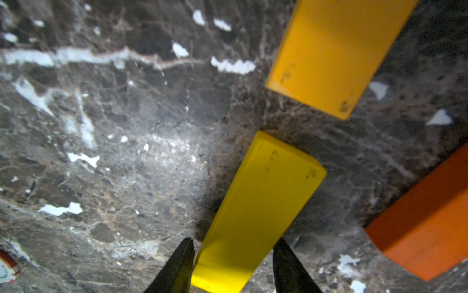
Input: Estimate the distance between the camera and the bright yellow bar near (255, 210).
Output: The range from the camera to the bright yellow bar near (255, 210) is 72 millimeters.
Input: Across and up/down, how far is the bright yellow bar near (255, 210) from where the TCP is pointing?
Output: To aim the arm at the bright yellow bar near (255, 210), jog it 10 millimeters to the right and 33 millimeters up.
